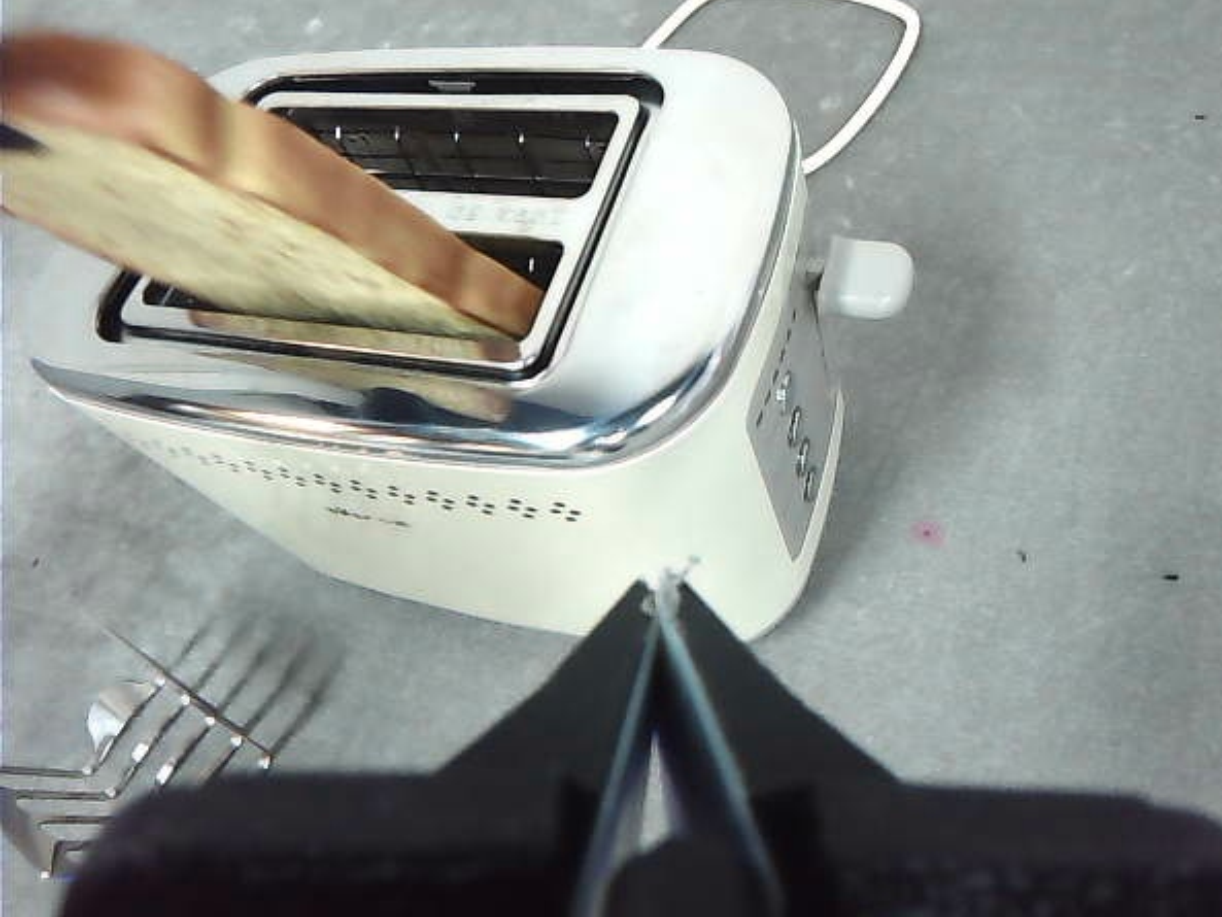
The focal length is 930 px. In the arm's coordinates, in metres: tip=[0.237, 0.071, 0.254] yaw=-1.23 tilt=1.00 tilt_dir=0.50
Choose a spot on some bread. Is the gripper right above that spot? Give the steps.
Bread: at (250, 217)
Going straight down, the gripper lands at: (830, 884)
Gap right in the picture ≈ -0.094 m
Gap up in the picture ≈ 0.095 m
Picture right, in the arm's axes = (cos(yaw), sin(yaw)) = (cos(-1.23), sin(-1.23)) = (0.334, -0.942)
Picture up, in the arm's axes = (-sin(yaw), cos(yaw)) = (0.942, 0.334)
Move = gap right × picture right + gap up × picture up = -0.094 × (0.334, -0.942) + 0.095 × (0.942, 0.334) = (0.058, 0.120) m
Goal = tip + move = (0.237, 0.071) + (0.058, 0.120) = (0.295, 0.191) m
Length of the move = √(0.058² + 0.120²) = 0.133 m
Lined up (within 0.02 m)? 0.133 ≥ 0.02, so no
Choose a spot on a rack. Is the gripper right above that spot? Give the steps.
Rack: at (124, 742)
Going straight down, the gripper lands at: (830, 884)
Gap right in the picture ≈ -0.323 m
Gap up in the picture ≈ 0.067 m
Picture right, in the arm's axes = (cos(yaw), sin(yaw)) = (cos(-1.23), sin(-1.23)) = (0.334, -0.942)
Picture up, in the arm's axes = (-sin(yaw), cos(yaw)) = (0.942, 0.334)
Move = gap right × picture right + gap up × picture up = -0.323 × (0.334, -0.942) + 0.067 × (0.942, 0.334) = (-0.045, 0.327) m
Goal = tip + move = (0.237, 0.071) + (-0.045, 0.327) = (0.192, 0.398) m
Length of the move = √((-0.045)² + 0.327²) = 0.330 m
Lined up (within 0.02 m)? 0.330 ≥ 0.02, so no
